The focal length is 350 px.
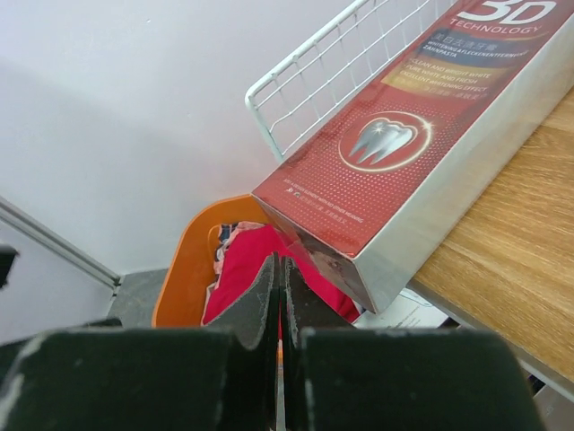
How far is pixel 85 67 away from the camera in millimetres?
462

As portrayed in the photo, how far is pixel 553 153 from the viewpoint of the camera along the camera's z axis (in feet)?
0.475

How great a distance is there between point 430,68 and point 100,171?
61.3 centimetres

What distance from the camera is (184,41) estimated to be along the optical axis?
0.422 meters

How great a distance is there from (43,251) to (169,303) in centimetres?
44.3

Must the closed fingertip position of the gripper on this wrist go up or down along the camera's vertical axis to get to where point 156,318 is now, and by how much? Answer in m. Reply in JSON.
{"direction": "down", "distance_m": 0.131}

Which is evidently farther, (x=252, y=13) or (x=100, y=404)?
(x=252, y=13)

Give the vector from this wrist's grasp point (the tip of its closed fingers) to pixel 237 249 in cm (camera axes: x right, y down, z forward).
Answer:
(-8.3, 3.7, 47.1)

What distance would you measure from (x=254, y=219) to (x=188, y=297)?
0.588 feet

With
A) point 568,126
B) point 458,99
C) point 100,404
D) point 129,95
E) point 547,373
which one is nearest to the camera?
point 100,404

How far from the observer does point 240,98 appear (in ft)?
1.552

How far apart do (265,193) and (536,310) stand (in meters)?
0.100

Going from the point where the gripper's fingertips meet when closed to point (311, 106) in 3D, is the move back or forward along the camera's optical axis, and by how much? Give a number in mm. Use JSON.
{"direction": "forward", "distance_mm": 318}

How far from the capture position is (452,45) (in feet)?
0.499

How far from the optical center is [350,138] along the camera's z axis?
139 millimetres

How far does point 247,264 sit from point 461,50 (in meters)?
0.490

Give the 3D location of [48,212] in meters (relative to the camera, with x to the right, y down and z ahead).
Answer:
(-0.503, -0.008, 0.738)

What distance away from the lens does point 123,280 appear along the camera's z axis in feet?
2.924

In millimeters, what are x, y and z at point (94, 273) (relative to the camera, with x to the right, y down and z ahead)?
(-484, 145, 883)

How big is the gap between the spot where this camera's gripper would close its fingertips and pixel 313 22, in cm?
33.7

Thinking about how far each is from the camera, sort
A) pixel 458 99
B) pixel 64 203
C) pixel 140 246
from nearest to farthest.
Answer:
pixel 458 99
pixel 64 203
pixel 140 246

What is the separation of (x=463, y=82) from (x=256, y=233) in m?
0.504

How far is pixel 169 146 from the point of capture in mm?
556

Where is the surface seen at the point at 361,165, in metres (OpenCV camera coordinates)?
(0.028, -0.018, 0.128)

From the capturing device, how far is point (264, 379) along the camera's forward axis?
4.9 cm

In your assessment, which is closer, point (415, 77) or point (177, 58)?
point (415, 77)
